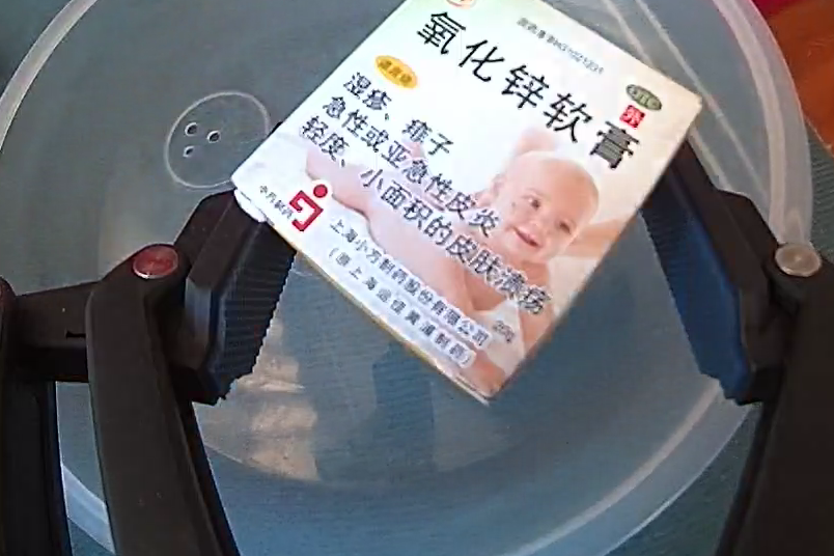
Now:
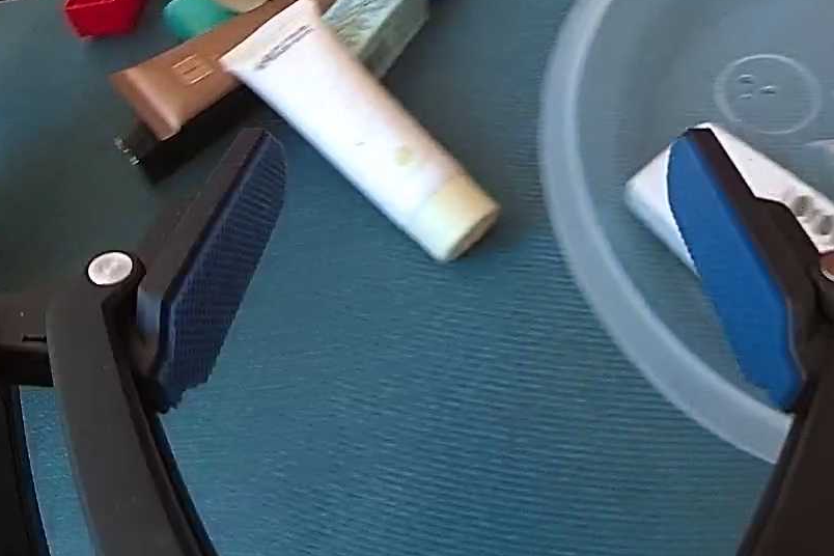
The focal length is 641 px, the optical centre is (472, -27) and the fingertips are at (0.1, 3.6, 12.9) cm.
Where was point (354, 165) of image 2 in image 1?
out of view
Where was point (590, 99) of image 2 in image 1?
[0, 196]
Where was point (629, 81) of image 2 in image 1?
[47, 164]
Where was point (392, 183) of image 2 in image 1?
out of view
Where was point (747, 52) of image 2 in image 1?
[198, 95]
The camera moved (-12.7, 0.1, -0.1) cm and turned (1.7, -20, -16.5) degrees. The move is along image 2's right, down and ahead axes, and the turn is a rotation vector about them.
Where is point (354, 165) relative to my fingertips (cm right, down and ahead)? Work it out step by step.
Match in image 1: out of view, so can't triangulate
Depth by eye ~ 17.6 cm
Right of the camera ~ -3.4 cm
Down from the camera ~ 5.5 cm
From the fingertips = (right, down, depth) - fingertips = (-3.4, 5.5, 17.6) - (0.1, 3.6, 12.9) = (-3.5, 1.9, 4.7) cm
Would closing now pinch that exact spot? no
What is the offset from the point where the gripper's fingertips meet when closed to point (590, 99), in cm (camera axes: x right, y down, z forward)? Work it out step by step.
Match in image 1: (0, 196)
Lens distortion: too large to triangulate
Depth by eye ~ 17.9 cm
Right of the camera = (x - centre x) * depth / focal length = (590 - 472) * 17.9 / 641 = 3.3 cm
Down from the camera = (y - centre y) * depth / focal length = (99 - (-27)) * 17.9 / 641 = 3.5 cm
From the fingertips = (right, down, depth) - fingertips = (3.3, 3.5, 17.9) - (0.1, 3.6, 12.9) = (3.2, -0.1, 5.0) cm
Would closing now pinch that exact spot? no
